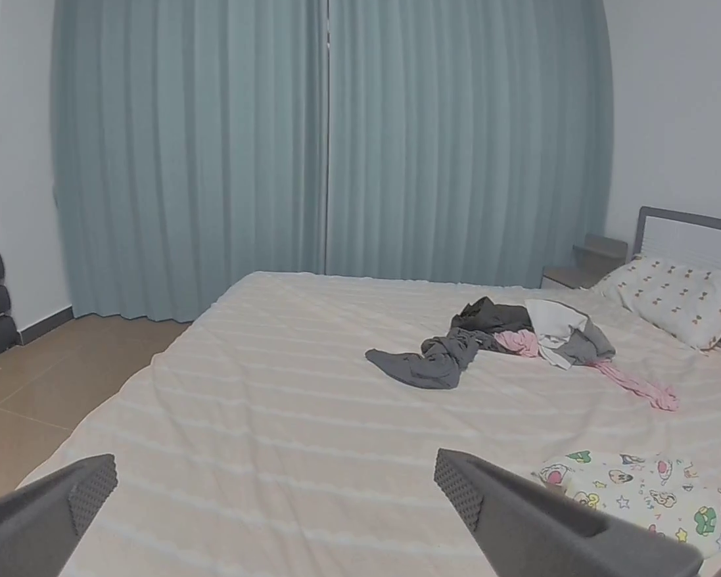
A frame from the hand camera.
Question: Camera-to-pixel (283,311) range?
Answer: 1.07 meters

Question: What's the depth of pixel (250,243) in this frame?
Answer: 1.76 meters

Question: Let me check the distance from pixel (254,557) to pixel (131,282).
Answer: 1.94 meters

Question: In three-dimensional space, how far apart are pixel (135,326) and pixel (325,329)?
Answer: 1.49 meters

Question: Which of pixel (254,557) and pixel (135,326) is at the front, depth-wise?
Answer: pixel (254,557)

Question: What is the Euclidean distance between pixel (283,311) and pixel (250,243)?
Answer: 0.83 meters

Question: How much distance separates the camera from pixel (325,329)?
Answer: 0.96 meters

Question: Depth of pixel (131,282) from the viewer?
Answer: 1.74 meters

